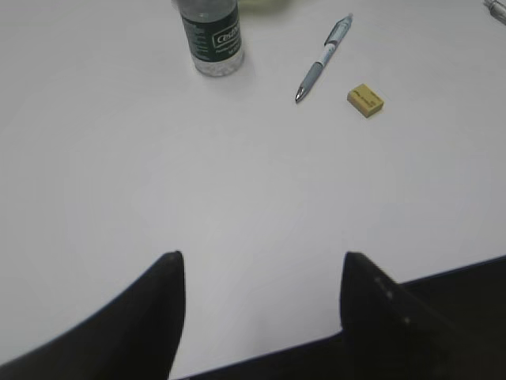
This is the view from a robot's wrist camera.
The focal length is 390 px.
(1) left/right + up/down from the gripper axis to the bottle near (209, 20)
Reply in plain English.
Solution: It's 4.6 centimeters to the left and 8.0 centimeters up.
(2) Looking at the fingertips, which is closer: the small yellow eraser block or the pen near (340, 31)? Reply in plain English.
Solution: That's the small yellow eraser block.
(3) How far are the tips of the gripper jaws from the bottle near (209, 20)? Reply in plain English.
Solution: The bottle near (209, 20) is 31.4 centimeters away.
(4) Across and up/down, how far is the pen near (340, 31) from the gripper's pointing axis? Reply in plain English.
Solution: The in-plane displacement from the gripper axis to the pen near (340, 31) amounts to 9.6 centimeters to the right and 6.9 centimeters up.
